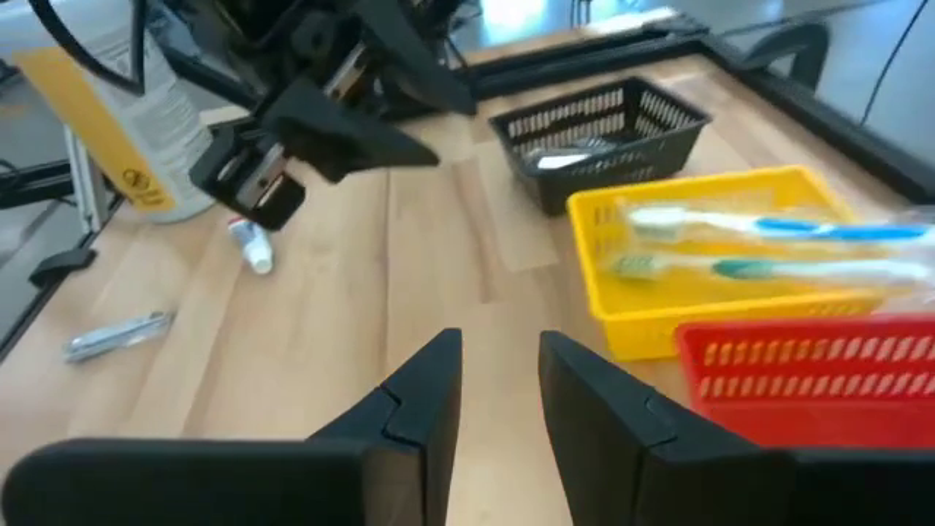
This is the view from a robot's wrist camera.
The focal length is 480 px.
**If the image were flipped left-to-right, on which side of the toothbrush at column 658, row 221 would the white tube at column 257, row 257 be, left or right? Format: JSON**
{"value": "right"}

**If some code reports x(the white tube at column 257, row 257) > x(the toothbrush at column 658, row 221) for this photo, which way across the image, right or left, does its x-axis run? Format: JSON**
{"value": "left"}

